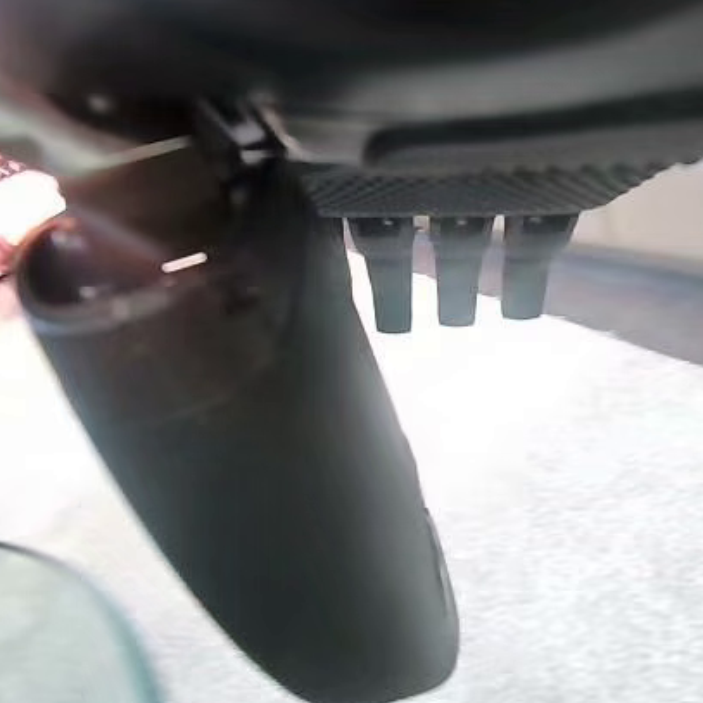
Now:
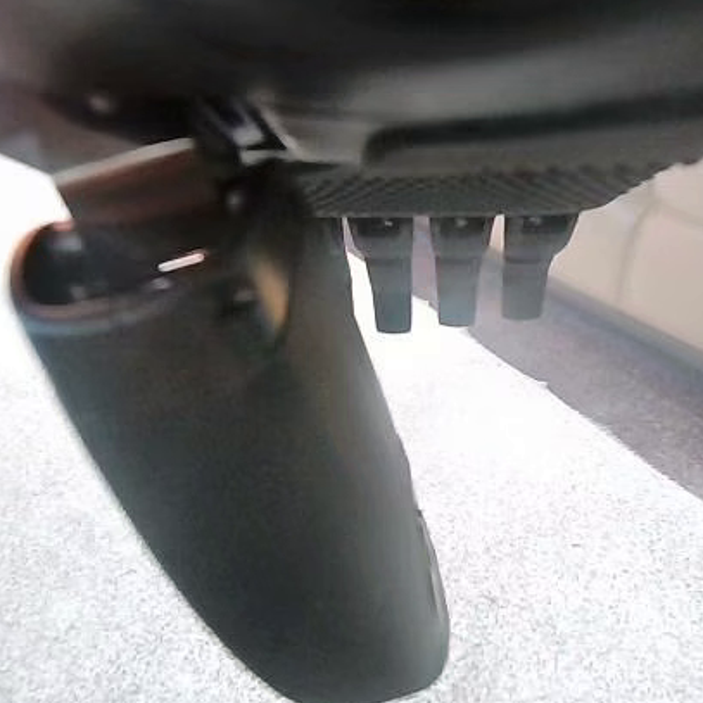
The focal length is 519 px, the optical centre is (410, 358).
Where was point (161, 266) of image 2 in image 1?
on the gripper
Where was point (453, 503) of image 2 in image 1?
[658, 503]
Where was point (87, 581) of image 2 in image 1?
hidden
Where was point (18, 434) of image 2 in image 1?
hidden
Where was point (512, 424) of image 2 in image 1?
[696, 415]
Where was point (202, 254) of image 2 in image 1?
on the gripper
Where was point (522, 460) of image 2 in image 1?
out of view
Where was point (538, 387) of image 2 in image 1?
out of view
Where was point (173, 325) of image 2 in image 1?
on the gripper
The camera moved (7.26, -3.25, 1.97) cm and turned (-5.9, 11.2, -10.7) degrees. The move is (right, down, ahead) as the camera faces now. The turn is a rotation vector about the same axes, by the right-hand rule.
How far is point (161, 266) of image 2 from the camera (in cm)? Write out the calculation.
Same point in image 1: it moves with the camera, so can't triangulate
Estimated depth: about 5.9 cm
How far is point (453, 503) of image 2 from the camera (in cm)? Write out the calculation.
Same point in image 1: (658, 503)
Lens distortion: small
Corrected for the turn = (658, 503) rotated by (5.9, -11.2, 10.7) degrees = (516, 470)
Parallax in x = 516 - 453 = 63 px
Pixels from centre = 516 - 410 = 106 px
Depth = (focal length * move right - pixels from centre * move ahead) / parallax = (519 * 7.26 - 106 * 1.97) / 63 = (3767.94 - 208.82) / 63 = 3559.12 / 63 = 56.5 cm
